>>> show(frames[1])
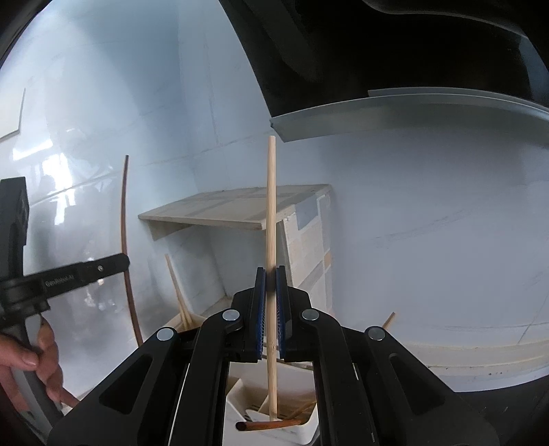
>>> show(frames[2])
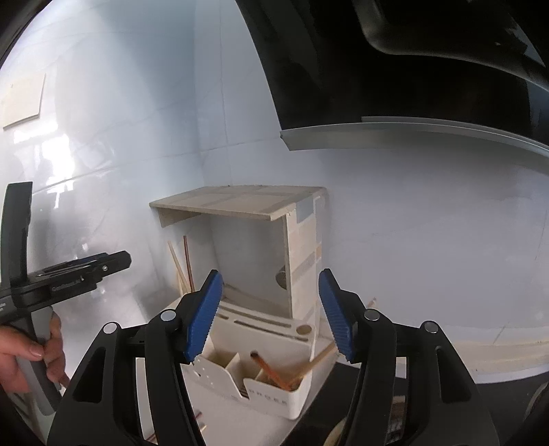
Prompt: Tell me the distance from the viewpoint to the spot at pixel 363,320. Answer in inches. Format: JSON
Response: {"value_in": 2.7}

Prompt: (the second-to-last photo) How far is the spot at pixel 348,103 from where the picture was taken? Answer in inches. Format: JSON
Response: {"value_in": 5.5}

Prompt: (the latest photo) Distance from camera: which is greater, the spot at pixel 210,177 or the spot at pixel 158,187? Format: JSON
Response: {"value": "spot at pixel 210,177"}

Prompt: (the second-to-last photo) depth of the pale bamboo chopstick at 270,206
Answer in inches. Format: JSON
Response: {"value_in": 5.2}

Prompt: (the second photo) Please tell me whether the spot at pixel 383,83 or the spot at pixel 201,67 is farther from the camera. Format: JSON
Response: {"value": "spot at pixel 201,67"}

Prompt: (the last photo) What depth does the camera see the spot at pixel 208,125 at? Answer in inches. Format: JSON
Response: {"value_in": 16.0}

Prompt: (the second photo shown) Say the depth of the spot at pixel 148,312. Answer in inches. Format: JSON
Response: {"value_in": 14.6}

